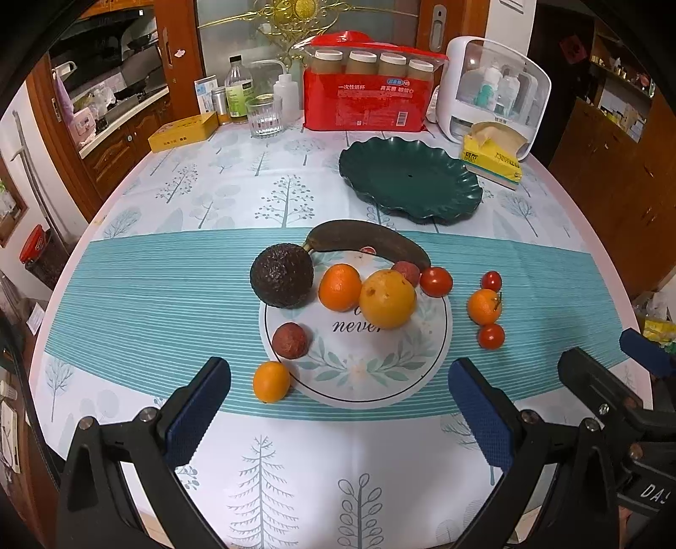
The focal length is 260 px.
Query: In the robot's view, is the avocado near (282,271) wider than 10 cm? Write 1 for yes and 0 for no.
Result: 0
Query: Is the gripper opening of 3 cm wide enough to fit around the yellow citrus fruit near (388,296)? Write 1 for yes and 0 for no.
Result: 0
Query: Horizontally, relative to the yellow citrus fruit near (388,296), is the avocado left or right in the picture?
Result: Left.
